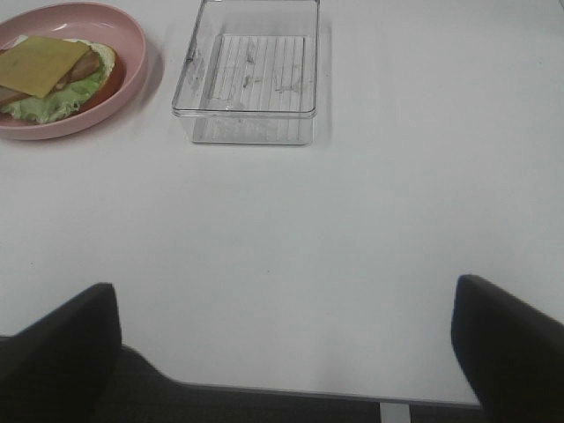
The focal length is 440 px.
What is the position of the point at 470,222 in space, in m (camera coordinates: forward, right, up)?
(0.371, 0.158, -0.023)

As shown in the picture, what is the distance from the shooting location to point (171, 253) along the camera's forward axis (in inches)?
14.50

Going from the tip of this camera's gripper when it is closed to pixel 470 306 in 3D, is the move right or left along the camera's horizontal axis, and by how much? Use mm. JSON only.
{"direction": "right", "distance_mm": 47}

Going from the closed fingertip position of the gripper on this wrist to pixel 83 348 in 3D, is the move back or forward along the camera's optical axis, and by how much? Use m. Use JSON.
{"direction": "back", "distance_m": 0.022}

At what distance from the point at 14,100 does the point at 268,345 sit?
0.349 m

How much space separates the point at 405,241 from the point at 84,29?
1.466ft

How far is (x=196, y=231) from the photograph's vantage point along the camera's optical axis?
1.244 feet

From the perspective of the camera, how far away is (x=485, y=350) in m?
0.105

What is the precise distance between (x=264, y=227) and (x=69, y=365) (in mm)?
287

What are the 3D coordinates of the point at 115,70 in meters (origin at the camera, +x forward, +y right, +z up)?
(0.473, -0.178, 0.132)

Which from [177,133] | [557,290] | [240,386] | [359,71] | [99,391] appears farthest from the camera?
[359,71]

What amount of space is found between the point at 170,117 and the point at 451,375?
34.5cm

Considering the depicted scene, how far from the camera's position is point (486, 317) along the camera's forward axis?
10.4 cm

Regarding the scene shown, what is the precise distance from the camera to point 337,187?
1.305 ft

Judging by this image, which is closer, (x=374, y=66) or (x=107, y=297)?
(x=107, y=297)

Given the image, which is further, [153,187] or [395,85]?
[395,85]

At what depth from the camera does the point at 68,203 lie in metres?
0.403

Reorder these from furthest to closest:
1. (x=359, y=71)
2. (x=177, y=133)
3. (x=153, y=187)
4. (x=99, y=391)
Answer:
1. (x=359, y=71)
2. (x=177, y=133)
3. (x=153, y=187)
4. (x=99, y=391)

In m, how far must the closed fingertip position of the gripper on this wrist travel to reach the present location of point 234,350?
0.220

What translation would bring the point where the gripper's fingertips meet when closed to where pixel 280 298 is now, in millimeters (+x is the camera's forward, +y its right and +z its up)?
(221, -1, -49)

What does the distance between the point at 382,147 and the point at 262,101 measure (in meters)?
0.137

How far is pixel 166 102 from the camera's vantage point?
0.470 metres

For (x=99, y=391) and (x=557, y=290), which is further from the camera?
(x=557, y=290)

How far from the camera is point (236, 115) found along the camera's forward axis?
392mm

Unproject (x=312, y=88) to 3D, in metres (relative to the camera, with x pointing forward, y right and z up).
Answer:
(0.434, 0.030, 0.105)

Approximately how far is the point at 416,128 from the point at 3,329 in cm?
39.4

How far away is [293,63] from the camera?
1.636ft
